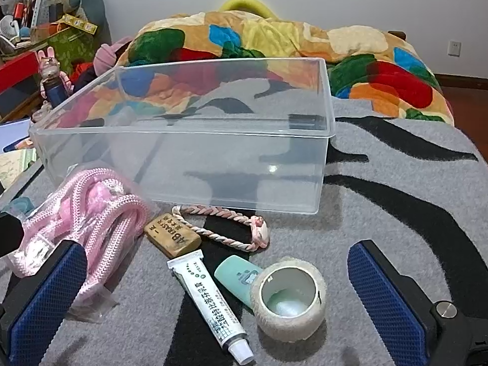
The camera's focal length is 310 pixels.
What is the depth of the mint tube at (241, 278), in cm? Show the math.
Physical span ≈ 2.3 cm
Endpoints: (230, 293), (254, 264)
Apparent span = √((254 − 230)² + (293 − 264)²) = 38 px
Distance from the camera = focal length × physical span / apparent span = 310 × 2.3 / 38 = 18.8 cm
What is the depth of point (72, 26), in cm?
159.5
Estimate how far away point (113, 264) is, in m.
0.195
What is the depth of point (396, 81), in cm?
58.2
